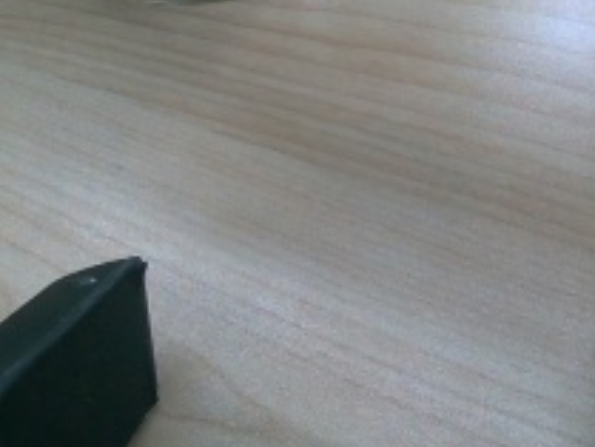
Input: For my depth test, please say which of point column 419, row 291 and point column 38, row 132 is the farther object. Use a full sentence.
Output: Between point column 419, row 291 and point column 38, row 132, the more distant from the lens is point column 38, row 132.
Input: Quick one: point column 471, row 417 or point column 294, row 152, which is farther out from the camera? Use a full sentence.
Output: Between point column 471, row 417 and point column 294, row 152, the one that lies farther from the camera is point column 294, row 152.
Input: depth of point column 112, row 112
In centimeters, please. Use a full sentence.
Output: Looking through the camera, point column 112, row 112 is about 13.1 centimeters away.
